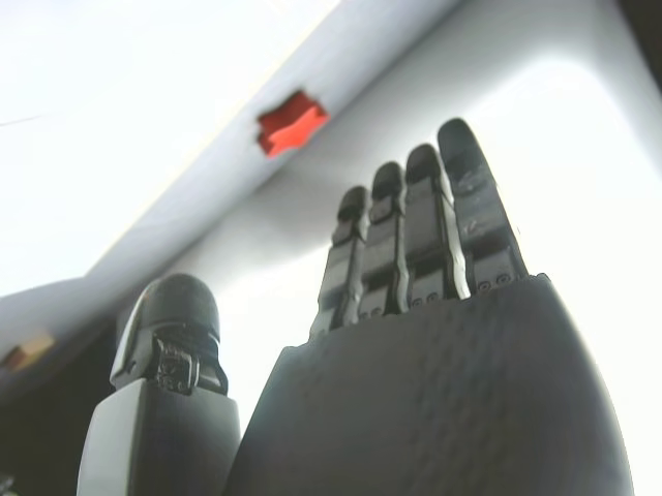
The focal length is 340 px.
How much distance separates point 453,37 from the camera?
0.283 metres

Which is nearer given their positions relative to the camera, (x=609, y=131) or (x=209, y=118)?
(x=209, y=118)

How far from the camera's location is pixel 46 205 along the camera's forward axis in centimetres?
16.8

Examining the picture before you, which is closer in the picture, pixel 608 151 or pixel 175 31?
pixel 175 31

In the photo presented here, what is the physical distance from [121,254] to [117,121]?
0.645ft

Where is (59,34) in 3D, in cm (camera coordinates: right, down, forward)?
(-8.8, -6.9, 9.9)

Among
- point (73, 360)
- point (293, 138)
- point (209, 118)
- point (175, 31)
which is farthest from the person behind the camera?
point (73, 360)

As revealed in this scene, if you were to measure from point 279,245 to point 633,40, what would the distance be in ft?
1.226

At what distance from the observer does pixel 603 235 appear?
296mm

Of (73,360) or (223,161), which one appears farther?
(73,360)

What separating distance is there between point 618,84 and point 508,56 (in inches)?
3.53

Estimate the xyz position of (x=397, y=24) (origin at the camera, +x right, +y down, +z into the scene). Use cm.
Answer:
(3.1, -17.1, 24.1)

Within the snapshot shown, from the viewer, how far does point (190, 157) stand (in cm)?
22.5

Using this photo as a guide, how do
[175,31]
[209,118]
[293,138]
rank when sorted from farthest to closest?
[293,138] > [209,118] > [175,31]

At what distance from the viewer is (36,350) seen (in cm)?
36.9

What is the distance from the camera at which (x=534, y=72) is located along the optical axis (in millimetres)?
273

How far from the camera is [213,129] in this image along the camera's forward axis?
212 mm

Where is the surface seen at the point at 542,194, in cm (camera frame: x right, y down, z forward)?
(16.5, -6.1, 29.9)

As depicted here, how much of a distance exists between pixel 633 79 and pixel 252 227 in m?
0.385

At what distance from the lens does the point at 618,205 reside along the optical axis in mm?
288

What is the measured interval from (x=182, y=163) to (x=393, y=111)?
7.49 inches

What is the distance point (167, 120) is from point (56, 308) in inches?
10.65

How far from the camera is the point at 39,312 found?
0.306 meters
